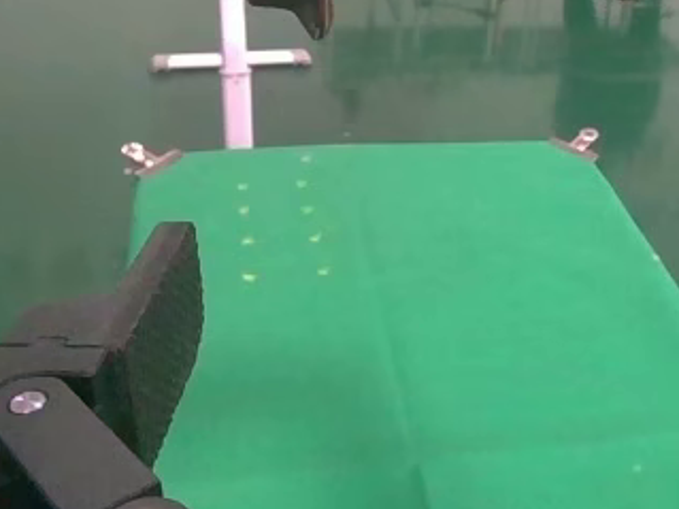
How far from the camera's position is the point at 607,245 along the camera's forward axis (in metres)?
1.072

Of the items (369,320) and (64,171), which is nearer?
(369,320)

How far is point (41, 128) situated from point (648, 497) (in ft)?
7.382

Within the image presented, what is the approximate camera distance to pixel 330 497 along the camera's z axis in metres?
0.804

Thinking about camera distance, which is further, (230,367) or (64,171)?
(64,171)

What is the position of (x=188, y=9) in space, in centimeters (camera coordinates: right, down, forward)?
(-53.2, -87.8, 335.2)

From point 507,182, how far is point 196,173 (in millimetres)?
411

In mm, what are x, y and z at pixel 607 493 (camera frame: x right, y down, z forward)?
(230, 204, 785)

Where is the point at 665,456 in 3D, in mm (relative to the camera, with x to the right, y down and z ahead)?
(292, 181, 815)

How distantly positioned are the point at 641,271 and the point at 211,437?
1.658 ft

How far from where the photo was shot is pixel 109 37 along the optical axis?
10.425 feet

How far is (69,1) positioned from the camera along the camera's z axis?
11.351 feet

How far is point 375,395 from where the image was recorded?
902 mm

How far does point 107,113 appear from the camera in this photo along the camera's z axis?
273.6 cm

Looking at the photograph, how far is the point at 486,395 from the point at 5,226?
1.681 meters

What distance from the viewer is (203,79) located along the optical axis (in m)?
2.887

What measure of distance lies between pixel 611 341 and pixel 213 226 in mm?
495

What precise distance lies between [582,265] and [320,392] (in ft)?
1.139

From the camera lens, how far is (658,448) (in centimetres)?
82.1

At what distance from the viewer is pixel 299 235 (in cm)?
112.3
